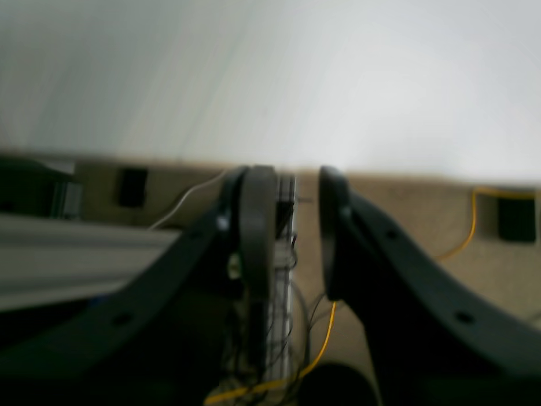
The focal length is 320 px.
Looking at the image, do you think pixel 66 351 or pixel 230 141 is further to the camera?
pixel 230 141

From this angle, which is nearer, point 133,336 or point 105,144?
point 133,336

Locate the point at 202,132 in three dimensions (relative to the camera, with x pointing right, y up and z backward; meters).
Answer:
(-0.049, 0.050, -0.233)

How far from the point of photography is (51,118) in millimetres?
263

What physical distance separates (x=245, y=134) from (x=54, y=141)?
157mm

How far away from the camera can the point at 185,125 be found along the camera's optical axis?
236mm

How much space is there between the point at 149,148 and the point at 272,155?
0.305 feet

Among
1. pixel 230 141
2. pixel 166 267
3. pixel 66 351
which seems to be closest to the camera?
pixel 66 351

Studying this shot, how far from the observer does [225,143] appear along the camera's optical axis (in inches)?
9.01

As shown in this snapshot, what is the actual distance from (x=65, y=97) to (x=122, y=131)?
5.9cm

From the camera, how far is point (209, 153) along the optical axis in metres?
0.231

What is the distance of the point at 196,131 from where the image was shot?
234 mm

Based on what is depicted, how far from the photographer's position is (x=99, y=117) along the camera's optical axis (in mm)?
253

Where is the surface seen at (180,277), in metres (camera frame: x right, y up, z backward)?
(-0.019, -0.016, -0.068)

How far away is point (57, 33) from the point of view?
26.6cm

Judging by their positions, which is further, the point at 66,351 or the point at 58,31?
the point at 58,31

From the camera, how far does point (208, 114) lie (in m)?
0.233

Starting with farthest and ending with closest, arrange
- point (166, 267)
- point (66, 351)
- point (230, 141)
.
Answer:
point (230, 141) > point (166, 267) > point (66, 351)

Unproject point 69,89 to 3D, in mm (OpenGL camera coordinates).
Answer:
(-157, 89, -260)

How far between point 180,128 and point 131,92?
0.163 ft

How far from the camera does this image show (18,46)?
27.4 centimetres

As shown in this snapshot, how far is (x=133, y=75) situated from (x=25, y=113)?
0.329 feet
